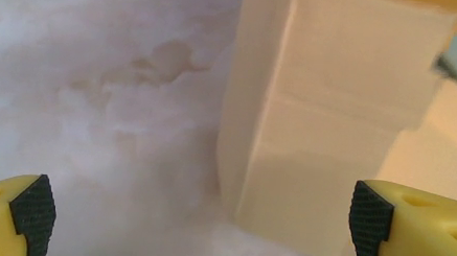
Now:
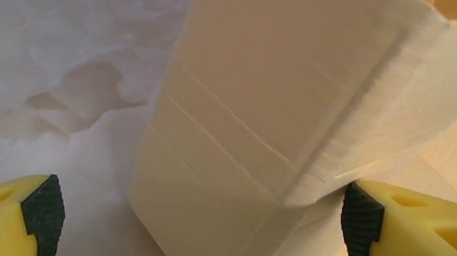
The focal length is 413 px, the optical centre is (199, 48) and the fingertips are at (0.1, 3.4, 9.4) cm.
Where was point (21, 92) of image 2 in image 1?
[127, 57]
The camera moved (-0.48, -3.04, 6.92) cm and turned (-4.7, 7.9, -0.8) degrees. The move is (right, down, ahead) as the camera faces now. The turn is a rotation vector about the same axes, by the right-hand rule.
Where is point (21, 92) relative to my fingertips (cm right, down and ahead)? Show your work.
In image 1: (127, 57)
Lens distortion: small
Without the rotation = (127, 57) rotated by (4.7, -7.9, 0.8) degrees = (66, 21)
Disparity in y = 21 − 92 = -71 px
Pixels from centre = 21 − 48 = -27 px
Depth = (focal length × move down − pixels from centre × move ahead) ÷ disparity = (413 × (-3.04) − (-27) × 6.92) ÷ (-71) = (-1255.52 − (-186.84)) ÷ (-71) = -1068.68 ÷ (-71) = 15.1 cm
Right of the camera = (x − centre x) × depth ÷ focal length = (21 − 199) × 15.1 ÷ 413 = -6.5 cm
Down from the camera = (y − centre y) × depth ÷ focal length = (92 − 48) × 15.1 ÷ 413 = 1.6 cm
From the fingertips = (right, down, depth) − fingertips = (-6.5, 1.6, 15.1) − (0.1, 3.4, 9.4) = (-6.6, -1.8, 5.7) cm
Between the fingers? no
